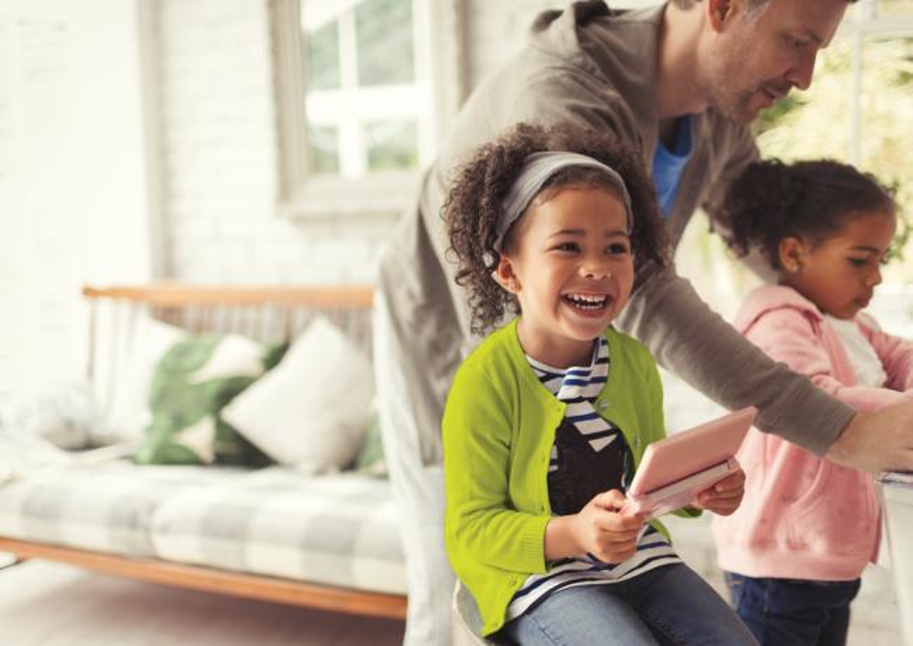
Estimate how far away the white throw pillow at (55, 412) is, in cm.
330.7
